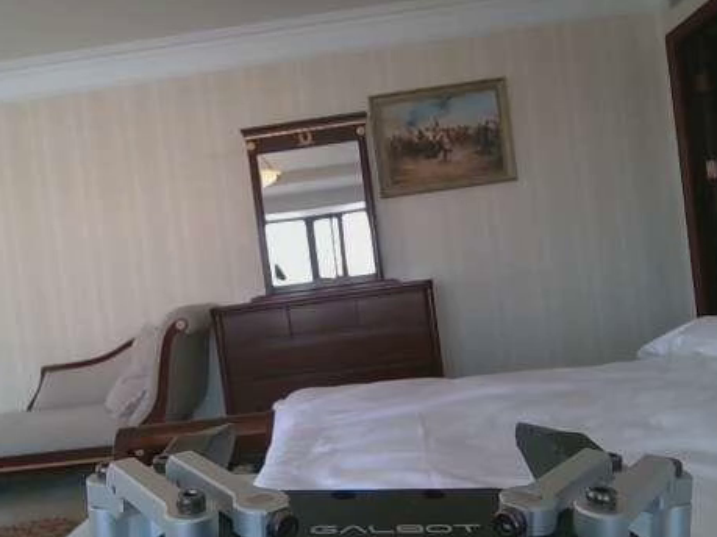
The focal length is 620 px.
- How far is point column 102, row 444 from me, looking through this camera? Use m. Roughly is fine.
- 3.00 m or so.
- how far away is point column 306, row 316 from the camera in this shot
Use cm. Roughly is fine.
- 319 cm, roughly.
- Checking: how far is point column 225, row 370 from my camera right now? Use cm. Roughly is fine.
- Looks like 319 cm.
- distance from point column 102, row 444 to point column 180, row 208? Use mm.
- Just about 1435 mm.
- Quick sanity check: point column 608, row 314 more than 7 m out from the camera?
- No.
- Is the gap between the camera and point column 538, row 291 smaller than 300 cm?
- No.
